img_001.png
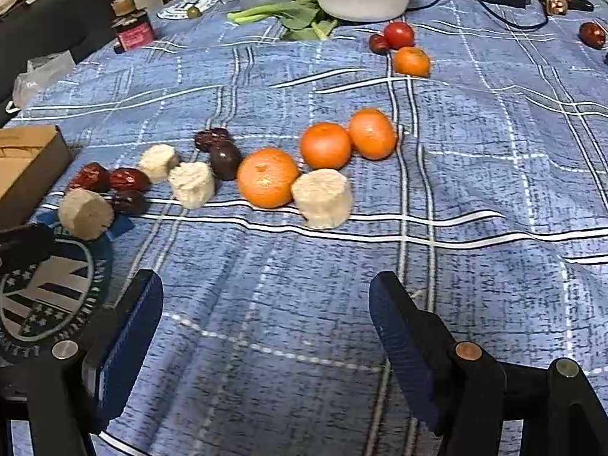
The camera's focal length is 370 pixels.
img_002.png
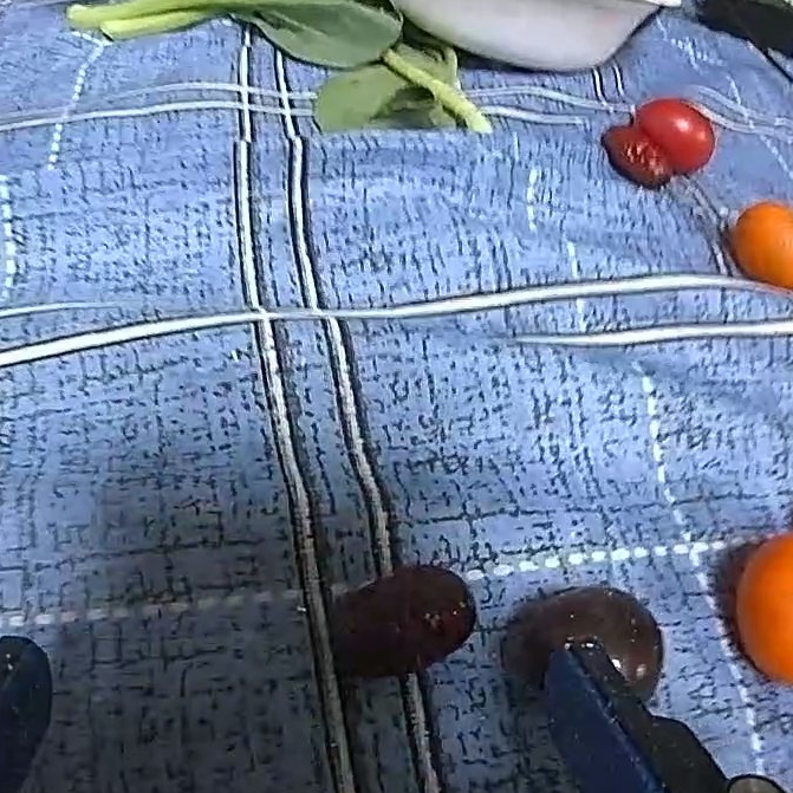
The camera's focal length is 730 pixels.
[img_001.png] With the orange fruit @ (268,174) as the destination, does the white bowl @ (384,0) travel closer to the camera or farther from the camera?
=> closer
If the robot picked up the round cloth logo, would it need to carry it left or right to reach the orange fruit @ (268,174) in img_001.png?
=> right
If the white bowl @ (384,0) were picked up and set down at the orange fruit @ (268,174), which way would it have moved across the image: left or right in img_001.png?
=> left
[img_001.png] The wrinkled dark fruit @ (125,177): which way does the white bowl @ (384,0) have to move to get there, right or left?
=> left
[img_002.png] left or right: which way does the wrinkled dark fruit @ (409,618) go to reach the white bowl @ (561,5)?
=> right
